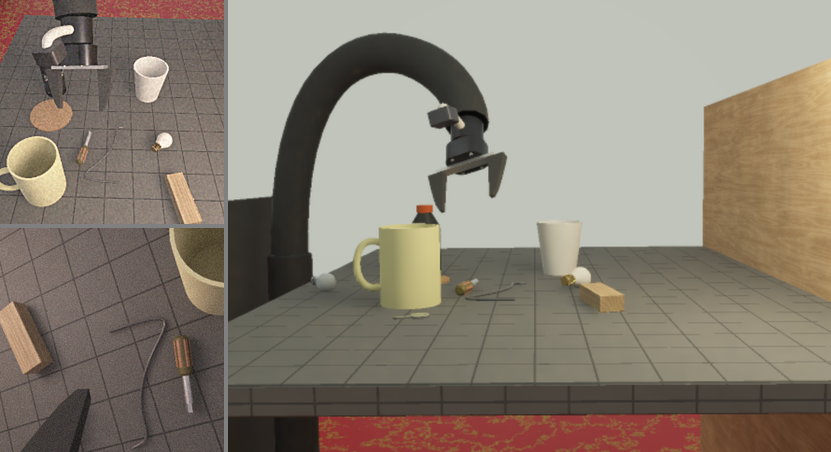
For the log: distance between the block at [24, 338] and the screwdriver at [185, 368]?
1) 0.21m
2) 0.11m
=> 1)
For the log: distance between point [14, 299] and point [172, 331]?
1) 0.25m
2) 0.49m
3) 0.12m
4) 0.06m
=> 1)
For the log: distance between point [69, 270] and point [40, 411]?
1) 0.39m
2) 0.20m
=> 2)
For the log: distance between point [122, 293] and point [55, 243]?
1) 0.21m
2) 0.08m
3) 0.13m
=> 3)
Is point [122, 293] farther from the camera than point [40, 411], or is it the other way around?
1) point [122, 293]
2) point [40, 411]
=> 2)
